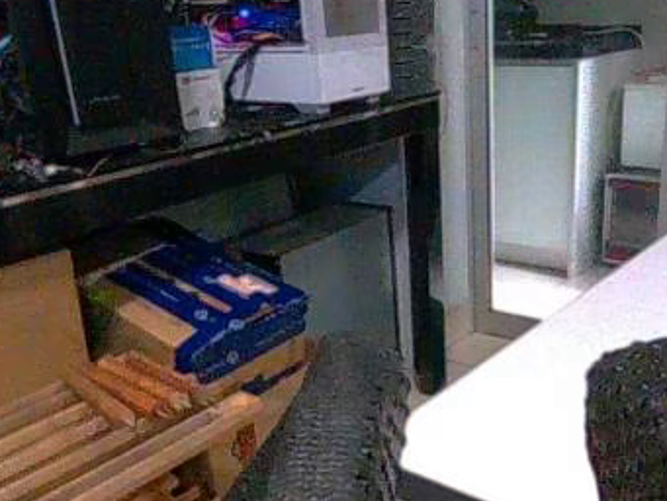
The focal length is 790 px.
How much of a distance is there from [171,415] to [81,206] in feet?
1.035

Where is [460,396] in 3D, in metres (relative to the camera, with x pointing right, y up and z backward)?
(0.072, -0.082, -0.438)

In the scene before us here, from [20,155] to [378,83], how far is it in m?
0.647

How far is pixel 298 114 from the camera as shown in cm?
139.6

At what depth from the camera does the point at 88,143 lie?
1078mm

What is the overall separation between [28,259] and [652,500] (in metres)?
1.038

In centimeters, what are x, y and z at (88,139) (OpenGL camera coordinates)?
(-30.7, 13.8, -107.7)

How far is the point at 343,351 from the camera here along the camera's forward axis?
0.094m

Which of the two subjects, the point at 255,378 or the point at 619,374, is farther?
the point at 255,378

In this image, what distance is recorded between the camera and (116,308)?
3.924 feet

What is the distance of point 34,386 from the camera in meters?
1.050

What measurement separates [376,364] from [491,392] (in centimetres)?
36.3

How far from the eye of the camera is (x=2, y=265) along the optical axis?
100.9 cm

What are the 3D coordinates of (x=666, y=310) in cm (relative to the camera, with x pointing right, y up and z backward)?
(23.4, -4.2, -53.2)

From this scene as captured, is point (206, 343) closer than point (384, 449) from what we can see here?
No

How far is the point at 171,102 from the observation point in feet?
3.793

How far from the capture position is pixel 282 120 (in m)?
1.352

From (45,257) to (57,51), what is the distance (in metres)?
0.251

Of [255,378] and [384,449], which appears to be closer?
[384,449]

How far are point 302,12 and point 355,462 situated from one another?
4.471 ft

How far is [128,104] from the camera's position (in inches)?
43.70
